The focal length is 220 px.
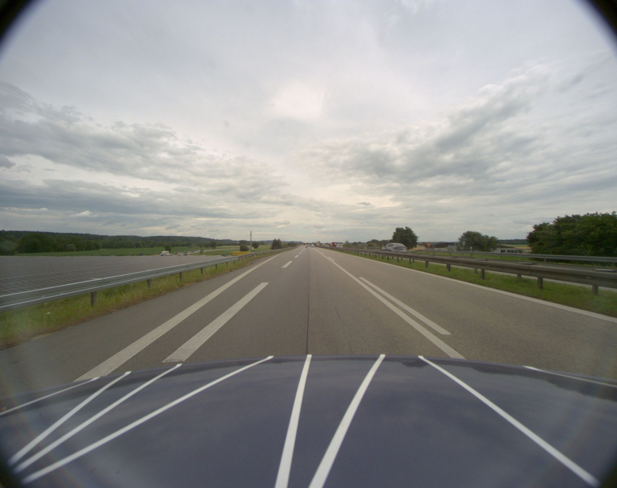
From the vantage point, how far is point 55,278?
157ft

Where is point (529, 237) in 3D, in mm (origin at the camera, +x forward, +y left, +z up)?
(31980, -32413, 1259)

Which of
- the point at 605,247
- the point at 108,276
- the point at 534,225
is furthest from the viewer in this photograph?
the point at 108,276

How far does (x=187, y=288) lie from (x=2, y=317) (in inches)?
191

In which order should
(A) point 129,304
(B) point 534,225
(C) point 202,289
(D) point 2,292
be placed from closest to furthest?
(A) point 129,304, (C) point 202,289, (B) point 534,225, (D) point 2,292

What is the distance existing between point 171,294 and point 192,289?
3.43ft

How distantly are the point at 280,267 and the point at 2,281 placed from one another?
69403 millimetres

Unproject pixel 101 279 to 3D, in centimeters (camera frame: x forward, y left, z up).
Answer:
(5395, 5198, -832)

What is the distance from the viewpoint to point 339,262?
18.2m

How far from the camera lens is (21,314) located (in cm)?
409

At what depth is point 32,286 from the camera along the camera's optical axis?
42.1m

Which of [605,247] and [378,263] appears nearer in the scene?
[378,263]

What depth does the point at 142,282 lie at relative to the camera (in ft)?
23.1

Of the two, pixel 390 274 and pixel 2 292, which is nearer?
pixel 390 274

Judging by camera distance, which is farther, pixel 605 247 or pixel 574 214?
pixel 574 214

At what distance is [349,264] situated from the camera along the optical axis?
658 inches

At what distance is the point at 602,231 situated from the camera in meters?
21.9

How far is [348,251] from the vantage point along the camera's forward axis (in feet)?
122

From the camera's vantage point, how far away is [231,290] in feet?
26.7

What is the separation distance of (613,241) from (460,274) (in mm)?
24553

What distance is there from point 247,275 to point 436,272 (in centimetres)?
990

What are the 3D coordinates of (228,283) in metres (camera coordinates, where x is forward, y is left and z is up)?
(9.59, 3.61, -1.65)

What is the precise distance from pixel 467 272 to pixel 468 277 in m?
0.82
